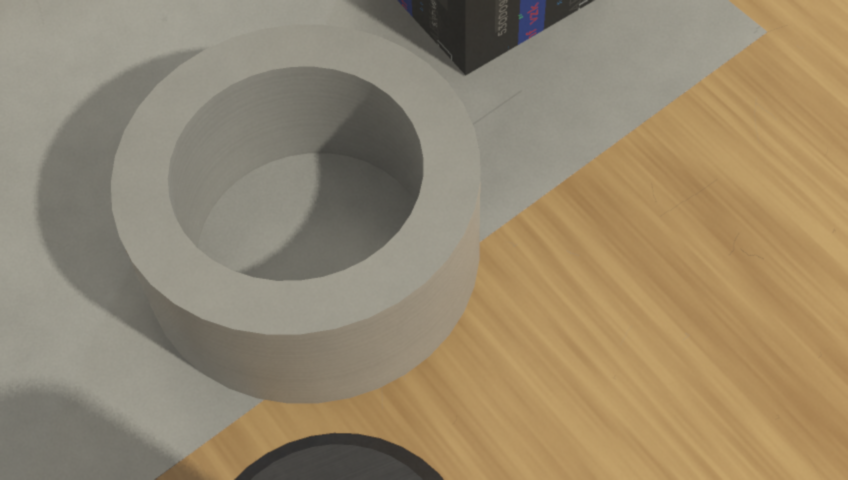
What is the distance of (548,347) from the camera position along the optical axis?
40.9 cm

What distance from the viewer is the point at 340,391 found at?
0.396 m

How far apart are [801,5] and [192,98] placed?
0.738 ft

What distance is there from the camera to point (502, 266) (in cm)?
42.4

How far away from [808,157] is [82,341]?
247 mm

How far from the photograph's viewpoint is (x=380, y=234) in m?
0.431

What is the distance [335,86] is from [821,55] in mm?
177

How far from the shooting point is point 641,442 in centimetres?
39.2

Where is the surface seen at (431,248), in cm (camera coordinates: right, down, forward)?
(0.2, 0.2, 37.2)

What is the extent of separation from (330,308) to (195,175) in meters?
0.080

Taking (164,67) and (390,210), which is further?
(164,67)

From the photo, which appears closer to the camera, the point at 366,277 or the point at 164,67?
the point at 366,277

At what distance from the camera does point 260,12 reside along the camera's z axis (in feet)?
1.575

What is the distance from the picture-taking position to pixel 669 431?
39.3 centimetres

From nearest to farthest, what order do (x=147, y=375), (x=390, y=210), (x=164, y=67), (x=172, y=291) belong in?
1. (x=172, y=291)
2. (x=147, y=375)
3. (x=390, y=210)
4. (x=164, y=67)

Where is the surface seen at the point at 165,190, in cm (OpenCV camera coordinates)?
(-7.6, -1.5, 38.4)

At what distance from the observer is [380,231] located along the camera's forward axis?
43.1cm

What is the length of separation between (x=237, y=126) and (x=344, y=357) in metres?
0.091

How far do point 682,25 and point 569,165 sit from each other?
0.243 ft

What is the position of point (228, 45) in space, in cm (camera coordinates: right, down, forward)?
(-6.2, -6.1, 41.1)

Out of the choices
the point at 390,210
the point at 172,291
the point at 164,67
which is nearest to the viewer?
the point at 172,291

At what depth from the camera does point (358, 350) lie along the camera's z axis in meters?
0.376
